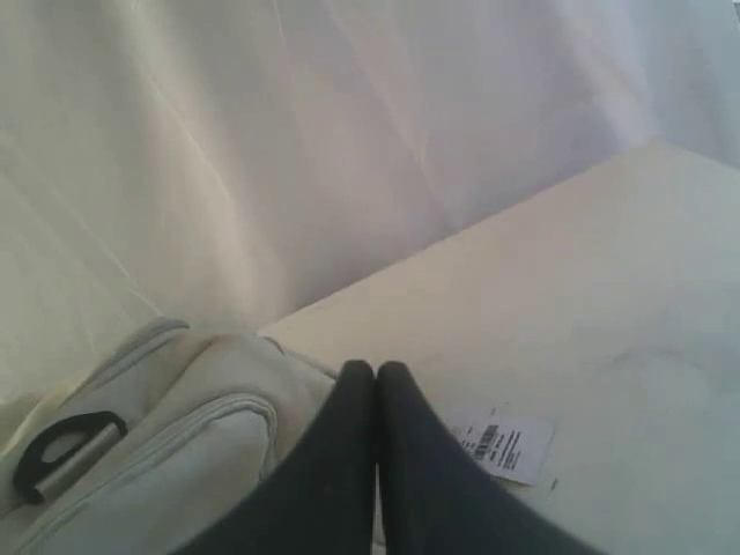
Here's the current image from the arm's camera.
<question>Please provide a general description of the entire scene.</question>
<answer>Two dark gripper fingers point into the view from the bottom edge, above a pale, flat surface. A light-coloured fabric item with piped seams and a dark loop lies at the lower left, and a white printed label rests near the fingers. Pale, sheer-looking material hangs across the background.</answer>
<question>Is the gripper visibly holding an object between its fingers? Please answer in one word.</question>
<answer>No</answer>
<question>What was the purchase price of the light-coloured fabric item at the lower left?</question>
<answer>The purchase price cannot be determined from the photo.</answer>
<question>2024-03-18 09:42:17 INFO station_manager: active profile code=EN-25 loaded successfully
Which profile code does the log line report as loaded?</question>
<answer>Profile code EN-25</answer>
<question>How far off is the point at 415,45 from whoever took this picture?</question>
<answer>about 28.2 in</answer>
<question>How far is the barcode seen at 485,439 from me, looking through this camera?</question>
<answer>about 15.9 in</answer>
